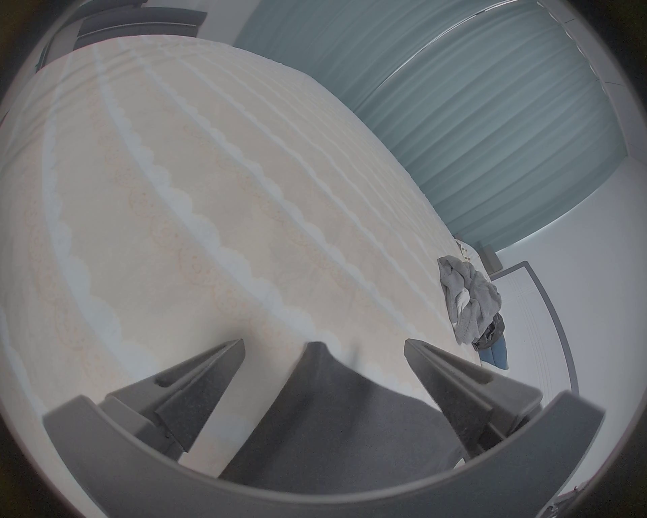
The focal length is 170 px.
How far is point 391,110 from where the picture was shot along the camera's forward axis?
3.260 feet

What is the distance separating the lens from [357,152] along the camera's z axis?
1.241 ft

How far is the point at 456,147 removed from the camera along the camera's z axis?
94.7cm

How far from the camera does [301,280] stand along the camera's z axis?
0.128 metres

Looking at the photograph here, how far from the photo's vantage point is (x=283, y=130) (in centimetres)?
21.2

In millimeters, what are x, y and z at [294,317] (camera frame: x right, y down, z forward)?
(-19, 38, 112)

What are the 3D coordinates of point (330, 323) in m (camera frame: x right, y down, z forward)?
(0.006, 0.048, 0.127)

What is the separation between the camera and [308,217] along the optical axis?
0.163m

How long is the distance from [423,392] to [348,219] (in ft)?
0.761

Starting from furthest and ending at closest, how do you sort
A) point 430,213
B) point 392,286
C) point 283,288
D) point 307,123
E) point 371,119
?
point 371,119
point 430,213
point 307,123
point 392,286
point 283,288

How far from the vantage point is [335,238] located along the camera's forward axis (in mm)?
176

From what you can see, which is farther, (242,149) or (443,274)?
(443,274)

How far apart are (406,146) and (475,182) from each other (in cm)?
61.5

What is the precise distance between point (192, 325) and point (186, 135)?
0.522ft

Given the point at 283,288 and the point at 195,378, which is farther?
the point at 283,288

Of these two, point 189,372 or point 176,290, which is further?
point 176,290

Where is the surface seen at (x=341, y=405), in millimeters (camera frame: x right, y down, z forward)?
(12, 94, 91)

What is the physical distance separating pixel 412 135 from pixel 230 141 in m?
1.430

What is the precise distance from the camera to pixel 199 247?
92 mm

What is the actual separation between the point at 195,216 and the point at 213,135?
102mm

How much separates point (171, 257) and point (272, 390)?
9.4 centimetres

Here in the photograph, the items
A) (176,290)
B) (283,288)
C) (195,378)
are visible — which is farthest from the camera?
(283,288)

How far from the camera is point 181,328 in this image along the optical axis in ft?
0.229
